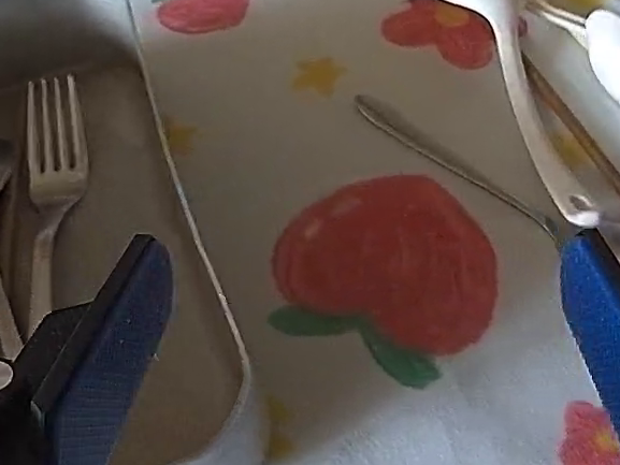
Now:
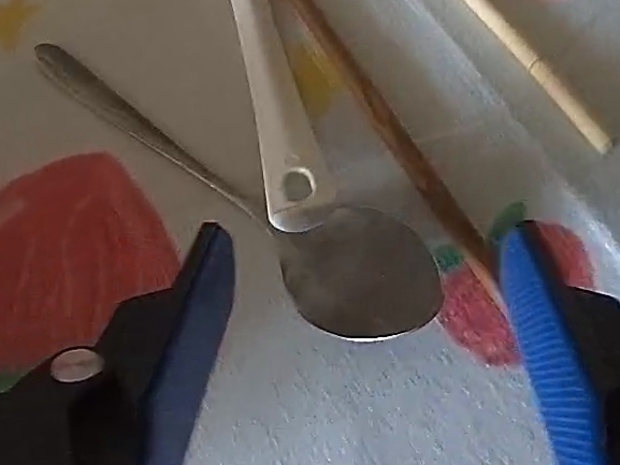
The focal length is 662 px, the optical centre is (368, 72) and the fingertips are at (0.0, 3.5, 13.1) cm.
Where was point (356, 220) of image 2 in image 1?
out of view
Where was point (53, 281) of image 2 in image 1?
[391, 255]
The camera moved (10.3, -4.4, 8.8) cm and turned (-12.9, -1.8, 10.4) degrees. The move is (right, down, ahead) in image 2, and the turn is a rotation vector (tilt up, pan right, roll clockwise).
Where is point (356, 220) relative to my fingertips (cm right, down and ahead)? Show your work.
Same point in image 1: out of view, so can't triangulate
Estimated depth ≈ 14.0 cm
Right of the camera = (x − centre x) × depth ÷ focal length = (356 − 368) × 14.0 ÷ 662 = -0.3 cm
Down from the camera = (y − centre y) × depth ÷ focal length = (220 − 72) × 14.0 ÷ 662 = 3.1 cm
Offset = (right, down, depth) − fingertips = (-0.3, 3.1, 14.0) − (0.0, 3.5, 13.1) = (-0.3, -0.4, 0.9) cm
Is that point where the fingertips would close? maybe
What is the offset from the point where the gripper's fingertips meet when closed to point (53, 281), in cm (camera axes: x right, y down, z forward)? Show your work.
Same point in image 1: (391, 255)
Lens distortion: too large to triangulate
Estimated depth ≈ 14.9 cm
Right of the camera ≈ -8.0 cm
Down from the camera ≈ 5.3 cm
Offset = (right, down, depth) − fingertips = (-8.0, 5.3, 14.9) − (0.0, 3.5, 13.1) = (-8.0, 1.8, 1.8) cm
Is that point where the fingertips would close? no
